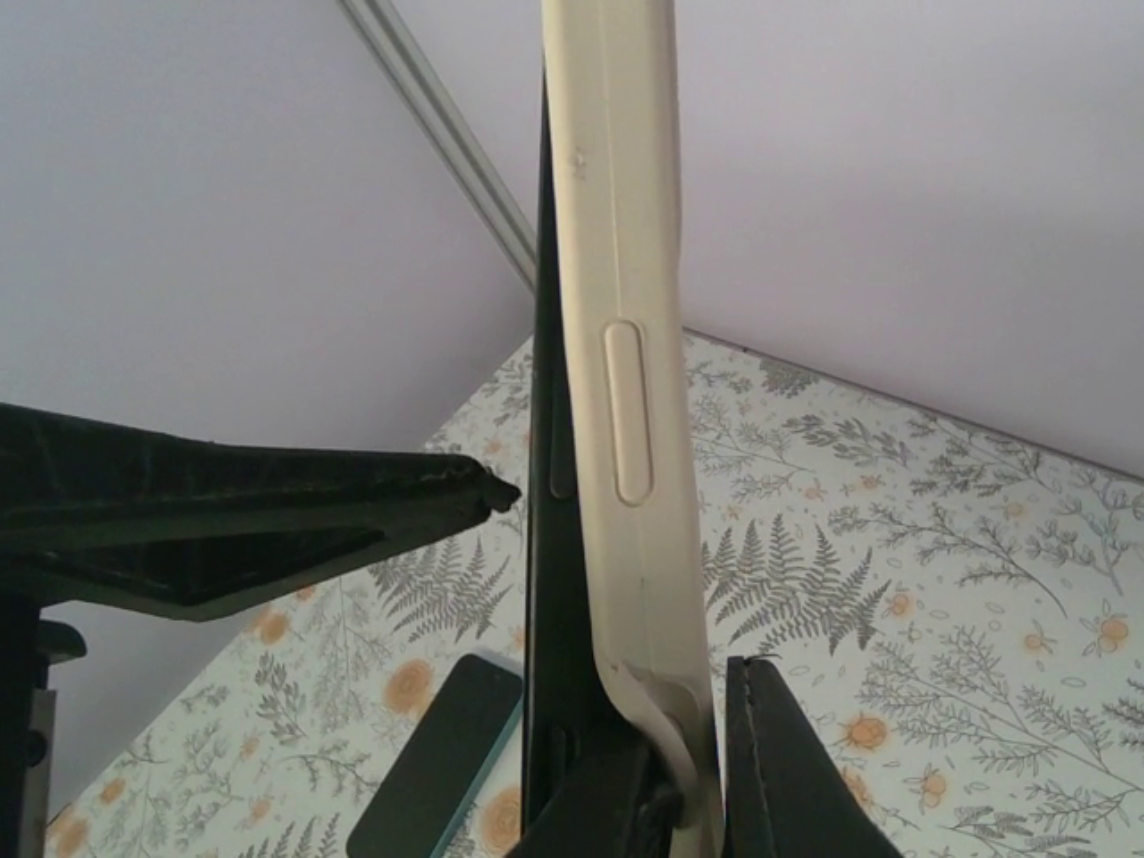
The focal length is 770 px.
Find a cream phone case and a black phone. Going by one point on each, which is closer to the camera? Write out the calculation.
Cream phone case: pixel (612, 63), depth ≈ 7.3 cm
Black phone: pixel (417, 808), depth ≈ 49.7 cm
Compare the depths: 7.3 < 49.7
Closer: cream phone case
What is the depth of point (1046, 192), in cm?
35.8
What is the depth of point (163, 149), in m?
0.574
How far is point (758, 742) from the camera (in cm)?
7.1
